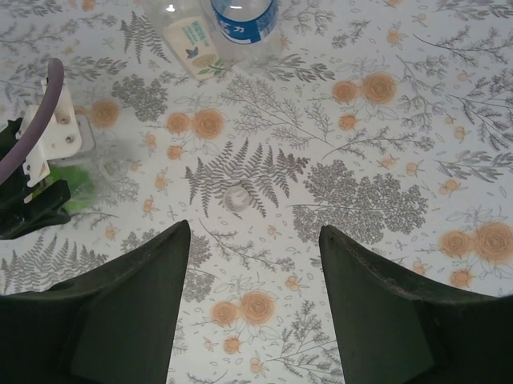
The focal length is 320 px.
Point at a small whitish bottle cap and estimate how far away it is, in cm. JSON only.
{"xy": [238, 198], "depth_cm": 39.4}
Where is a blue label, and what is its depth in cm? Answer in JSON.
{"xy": [245, 20], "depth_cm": 29.4}
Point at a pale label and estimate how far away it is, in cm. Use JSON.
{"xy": [191, 35], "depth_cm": 31.0}
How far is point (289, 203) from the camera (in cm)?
38.5
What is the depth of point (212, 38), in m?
0.334
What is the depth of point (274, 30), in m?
0.336
